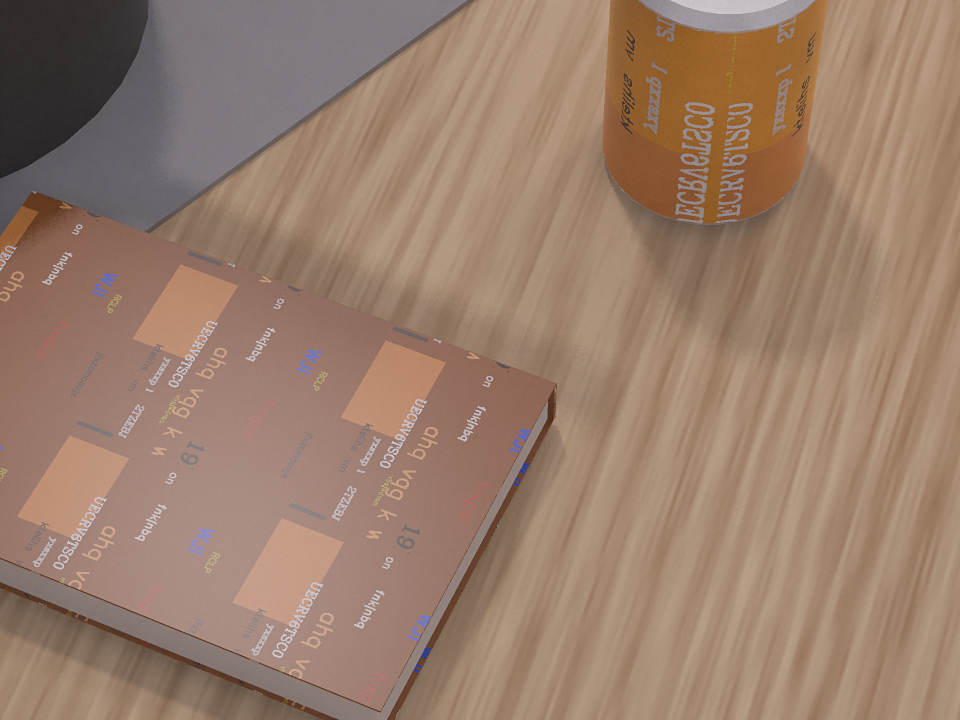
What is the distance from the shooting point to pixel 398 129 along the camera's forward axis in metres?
1.05

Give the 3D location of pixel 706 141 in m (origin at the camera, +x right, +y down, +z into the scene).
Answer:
(0.078, -0.075, 0.987)

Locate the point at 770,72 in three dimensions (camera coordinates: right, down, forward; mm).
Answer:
(98, -97, 963)

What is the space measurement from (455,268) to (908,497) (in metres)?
0.18

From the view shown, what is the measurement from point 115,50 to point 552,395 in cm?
21.8

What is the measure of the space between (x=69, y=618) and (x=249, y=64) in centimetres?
24.3

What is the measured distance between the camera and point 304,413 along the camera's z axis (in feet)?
3.12

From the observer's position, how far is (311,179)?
3.417 feet

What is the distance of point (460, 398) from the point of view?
0.96 metres

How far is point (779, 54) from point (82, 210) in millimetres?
248

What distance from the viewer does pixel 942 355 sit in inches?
39.22

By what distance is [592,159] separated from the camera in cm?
104.7

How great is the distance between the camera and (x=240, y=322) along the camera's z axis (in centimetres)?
97.4

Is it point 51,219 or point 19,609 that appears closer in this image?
point 19,609

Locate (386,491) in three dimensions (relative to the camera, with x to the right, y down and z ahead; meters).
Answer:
(-0.030, 0.043, 0.934)

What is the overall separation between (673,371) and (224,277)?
15.8 cm

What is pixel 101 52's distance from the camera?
1037 mm

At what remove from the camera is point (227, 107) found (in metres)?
1.06

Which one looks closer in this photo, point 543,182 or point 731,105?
point 731,105

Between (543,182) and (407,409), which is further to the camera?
(543,182)

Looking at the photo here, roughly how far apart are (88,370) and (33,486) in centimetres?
4.9
